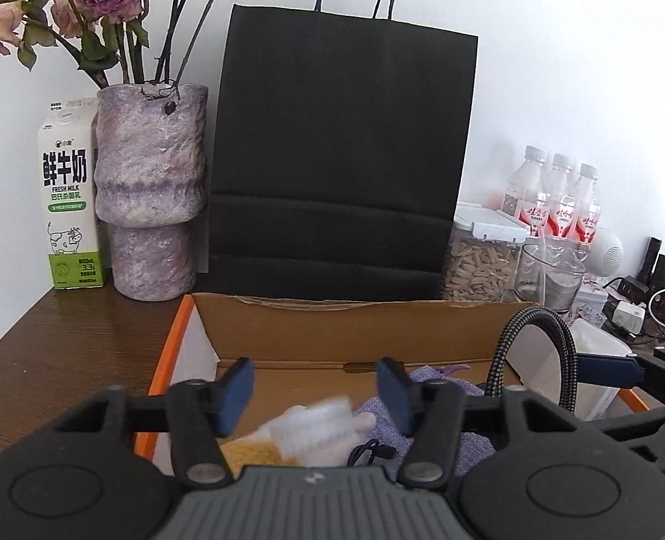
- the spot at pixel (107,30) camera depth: 26 cm
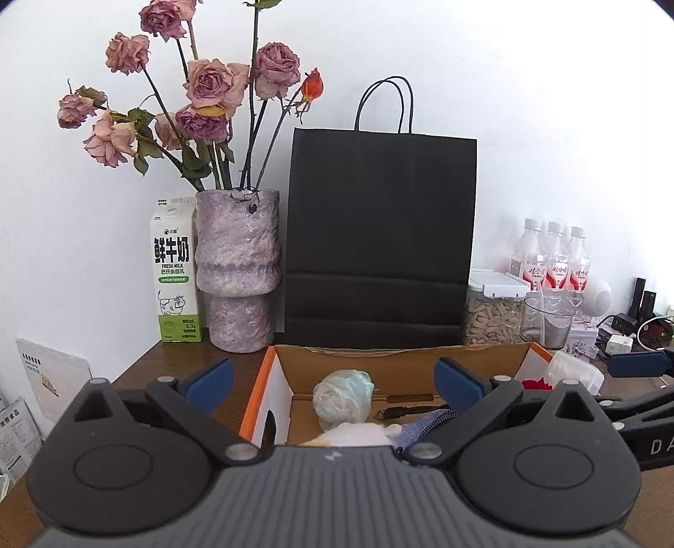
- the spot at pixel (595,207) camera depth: 48 cm
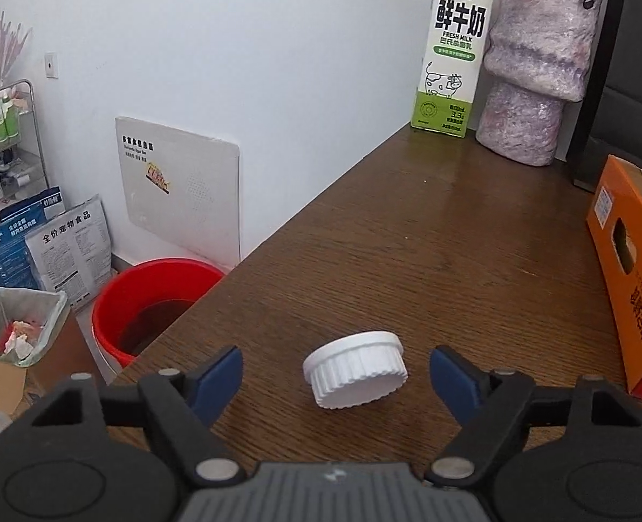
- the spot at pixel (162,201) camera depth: 97 cm
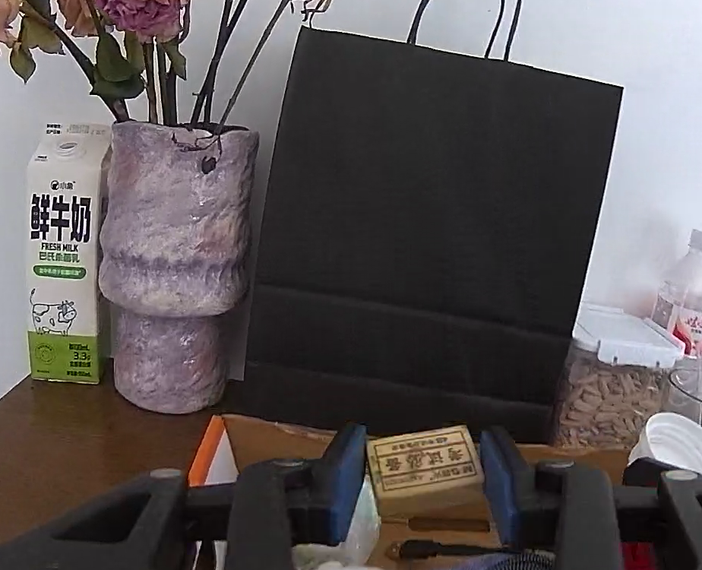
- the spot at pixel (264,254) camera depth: 43 cm
